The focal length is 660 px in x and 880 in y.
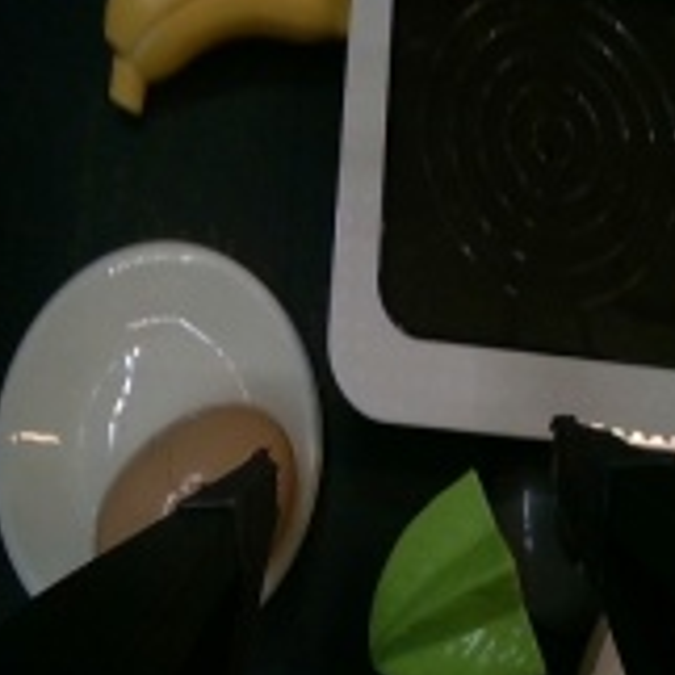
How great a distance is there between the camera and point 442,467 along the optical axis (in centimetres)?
20.8

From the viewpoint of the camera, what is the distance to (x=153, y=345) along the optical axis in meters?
0.21

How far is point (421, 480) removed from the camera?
0.21 metres

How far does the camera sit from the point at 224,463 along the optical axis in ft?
0.57

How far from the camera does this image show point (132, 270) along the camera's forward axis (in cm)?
21.2
